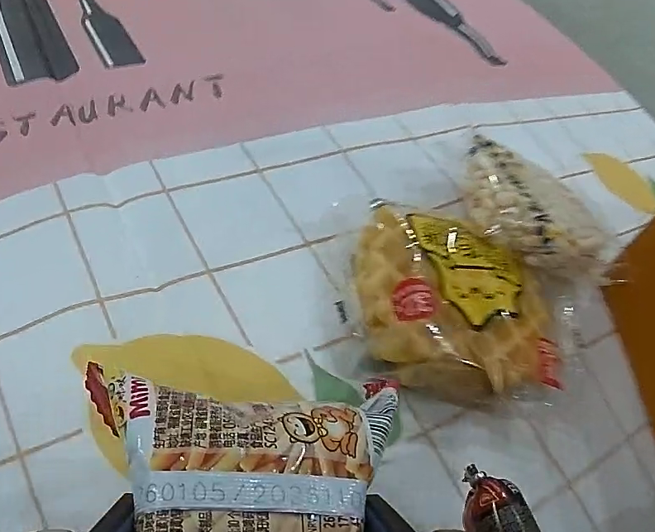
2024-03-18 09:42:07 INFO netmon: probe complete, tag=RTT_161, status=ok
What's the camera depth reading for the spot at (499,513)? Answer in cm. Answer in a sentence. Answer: I'd say 17.2 cm.
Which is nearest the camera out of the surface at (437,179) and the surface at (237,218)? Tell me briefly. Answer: The surface at (237,218), I think.
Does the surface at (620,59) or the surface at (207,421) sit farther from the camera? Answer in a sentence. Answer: The more distant is the surface at (620,59).
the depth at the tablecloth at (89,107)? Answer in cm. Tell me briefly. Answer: Depth: 29.7 cm.
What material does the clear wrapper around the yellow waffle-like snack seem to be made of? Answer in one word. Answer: Plastic
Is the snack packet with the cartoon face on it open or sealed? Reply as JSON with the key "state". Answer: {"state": "sealed"}
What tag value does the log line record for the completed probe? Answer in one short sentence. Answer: The log line records the tag RTT_161.
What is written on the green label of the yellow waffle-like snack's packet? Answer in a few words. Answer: The main label is yellow, not green.
